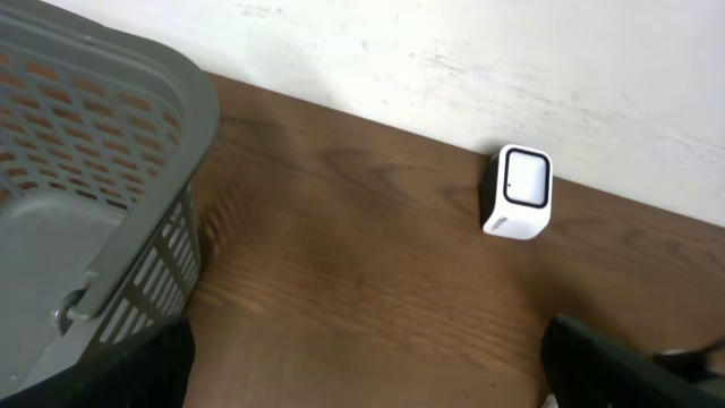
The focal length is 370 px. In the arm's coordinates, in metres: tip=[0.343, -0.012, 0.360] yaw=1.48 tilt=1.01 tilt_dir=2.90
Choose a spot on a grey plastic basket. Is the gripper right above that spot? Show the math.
Grey plastic basket: pixel (109, 107)
Going straight down, the gripper lands at: (285, 401)
Gap right in the picture: about -0.185 m
Gap up in the picture: about 0.211 m
Picture right, in the arm's axes = (cos(yaw), sin(yaw)) = (cos(1.48), sin(1.48)) = (0.091, 0.996)
Picture up, in the arm's axes = (-sin(yaw), cos(yaw)) = (-0.996, 0.091)
Move = gap right * picture right + gap up * picture up = -0.185 * (0.091, 0.996) + 0.211 * (-0.996, 0.091) = (-0.227, -0.165) m
Goal = tip + move = (0.343, -0.012) + (-0.227, -0.165) = (0.116, -0.177) m
Length of the move = sqrt((-0.227)^2 + (-0.165)^2) = 0.281 m
Lined up (within 0.02 m)? 0.281 >= 0.02, so no
